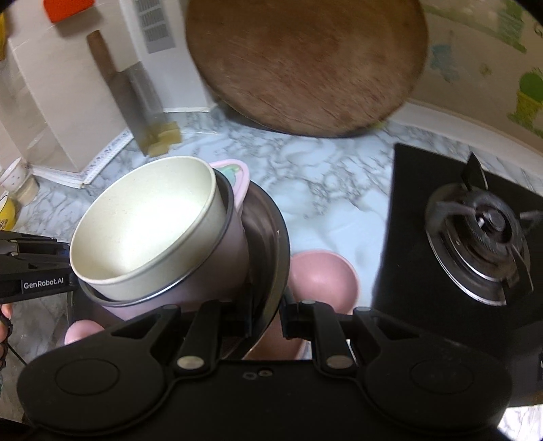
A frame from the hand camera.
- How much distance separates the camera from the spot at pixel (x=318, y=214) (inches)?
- Looks like 13.1in.
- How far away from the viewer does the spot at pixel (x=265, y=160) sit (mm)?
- Approximately 415mm.
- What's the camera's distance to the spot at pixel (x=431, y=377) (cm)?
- The camera is 4.4cm from the spot at pixel (x=431, y=377).
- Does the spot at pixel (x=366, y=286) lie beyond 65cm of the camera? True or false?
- False.
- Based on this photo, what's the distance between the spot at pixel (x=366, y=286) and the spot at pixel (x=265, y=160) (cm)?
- They're about 26.1cm apart.
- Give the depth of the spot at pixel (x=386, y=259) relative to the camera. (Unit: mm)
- Its depth is about 274mm.
